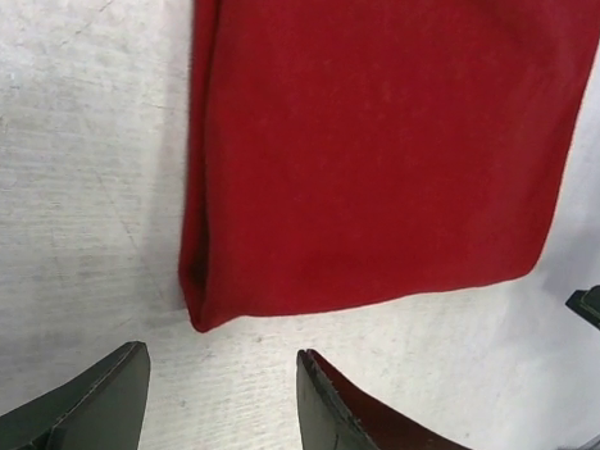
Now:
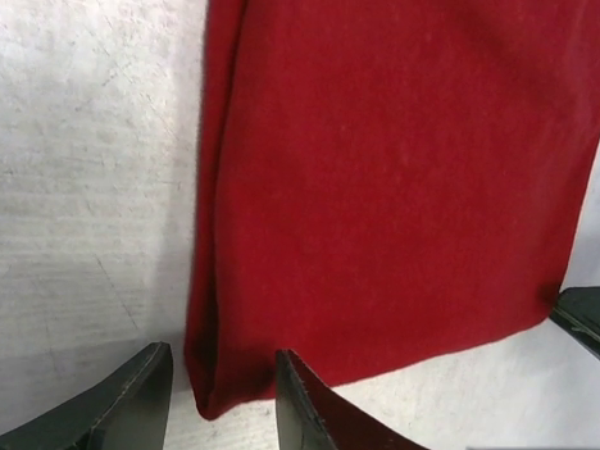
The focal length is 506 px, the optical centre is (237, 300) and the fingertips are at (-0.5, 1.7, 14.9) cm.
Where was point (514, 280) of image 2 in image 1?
[498, 231]
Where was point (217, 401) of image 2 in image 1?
[209, 314]
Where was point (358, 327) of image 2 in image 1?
[344, 260]
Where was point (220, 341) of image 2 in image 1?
[211, 261]
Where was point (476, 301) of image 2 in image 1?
[460, 243]
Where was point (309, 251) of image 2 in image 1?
[295, 180]
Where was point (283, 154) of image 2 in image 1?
[268, 85]
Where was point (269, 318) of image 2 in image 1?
[257, 241]
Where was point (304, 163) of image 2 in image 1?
[288, 95]
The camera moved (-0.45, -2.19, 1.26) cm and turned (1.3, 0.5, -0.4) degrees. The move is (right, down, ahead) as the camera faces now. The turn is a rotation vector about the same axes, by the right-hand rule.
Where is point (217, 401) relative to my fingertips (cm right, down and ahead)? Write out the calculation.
In image 1: (209, 314)
Lens distortion: small
Without the rotation = (209, 314) rotated by (-1.3, -0.5, 0.4) degrees = (204, 325)
Shift in y = 325 - 401 = -76 px
Pixels from centre = 325 - 300 = 25 px
Depth = (focal length * move down - pixels from centre * move ahead) / shift = (506 * (-2.19) - 25 * 1.26) / (-76) = (-1108.14 - 31.5) / (-76) = -1139.64 / (-76) = 15.0 cm
Right of the camera = (x - centre x) * depth / focal length = (217 - 237) * 15.0 / 506 = -0.6 cm
Down from the camera = (y - centre y) * depth / focal length = (401 - 300) * 15.0 / 506 = 3.0 cm
Offset = (right, down, depth) - fingertips = (-0.6, 3.0, 15.0) - (-0.5, 1.7, 14.9) = (-0.1, 1.3, 0.1) cm
Between the fingers? yes
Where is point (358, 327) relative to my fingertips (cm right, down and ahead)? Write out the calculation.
In image 1: (344, 260)
Lens distortion: small
Without the rotation = (344, 260) rotated by (-1.3, -0.5, 0.4) degrees = (339, 272)
Shift in y = 272 - 327 = -55 px
Pixels from centre = 272 - 300 = -28 px
Depth = (focal length * move down - pixels from centre * move ahead) / shift = (506 * (-2.19) - (-28) * 1.26) / (-55) = (-1108.14 - (-35.28)) / (-55) = -1072.86 / (-55) = 19.5 cm
Right of the camera = (x - centre x) * depth / focal length = (358 - 237) * 19.5 / 506 = 4.7 cm
Down from the camera = (y - centre y) * depth / focal length = (327 - 300) * 19.5 / 506 = 1.0 cm
Offset = (right, down, depth) - fingertips = (4.7, 1.0, 19.5) - (-0.5, 1.7, 14.9) = (5.2, -0.7, 4.6) cm
Between the fingers? no
